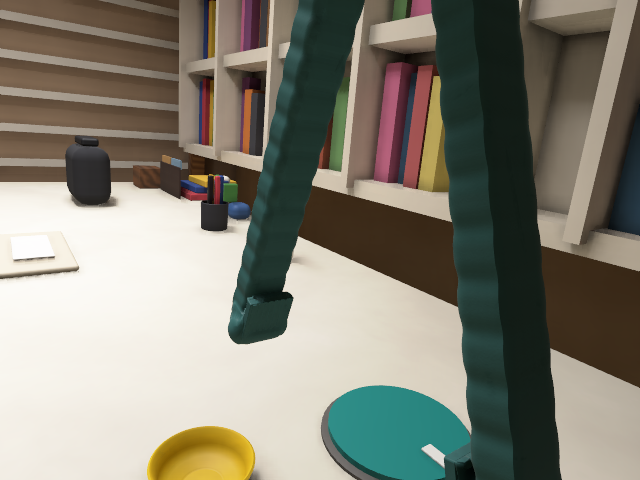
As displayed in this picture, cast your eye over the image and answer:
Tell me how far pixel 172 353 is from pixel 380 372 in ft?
1.05

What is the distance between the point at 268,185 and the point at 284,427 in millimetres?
354

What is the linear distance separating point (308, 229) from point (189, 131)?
88.5 cm

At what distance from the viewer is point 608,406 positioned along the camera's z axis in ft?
2.05

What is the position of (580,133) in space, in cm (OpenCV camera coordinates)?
(56.1, -23.0, 93.1)

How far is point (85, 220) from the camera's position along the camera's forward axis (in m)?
1.42

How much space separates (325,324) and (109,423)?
0.40m

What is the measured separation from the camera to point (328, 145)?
5.103ft

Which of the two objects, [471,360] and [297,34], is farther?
[297,34]

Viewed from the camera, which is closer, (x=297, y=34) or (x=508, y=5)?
(x=508, y=5)

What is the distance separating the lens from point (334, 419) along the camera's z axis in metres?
0.53

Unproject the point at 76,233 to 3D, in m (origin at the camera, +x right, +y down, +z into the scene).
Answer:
(-0.711, -0.019, 1.262)

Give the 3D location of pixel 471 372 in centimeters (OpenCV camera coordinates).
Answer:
(5.9, 5.2, 16.9)

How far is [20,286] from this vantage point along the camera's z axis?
0.86 meters

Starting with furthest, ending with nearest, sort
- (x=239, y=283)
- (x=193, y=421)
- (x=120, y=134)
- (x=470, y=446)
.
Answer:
(x=120, y=134) → (x=193, y=421) → (x=239, y=283) → (x=470, y=446)

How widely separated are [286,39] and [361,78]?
1.731 ft

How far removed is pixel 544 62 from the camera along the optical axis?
3.034 feet

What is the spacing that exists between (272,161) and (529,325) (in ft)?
0.59

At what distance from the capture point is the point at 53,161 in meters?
2.40

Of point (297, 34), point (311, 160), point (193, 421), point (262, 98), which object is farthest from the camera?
point (262, 98)

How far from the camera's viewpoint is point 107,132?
251.9 centimetres

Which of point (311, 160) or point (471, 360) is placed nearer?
point (471, 360)

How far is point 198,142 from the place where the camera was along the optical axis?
2515mm
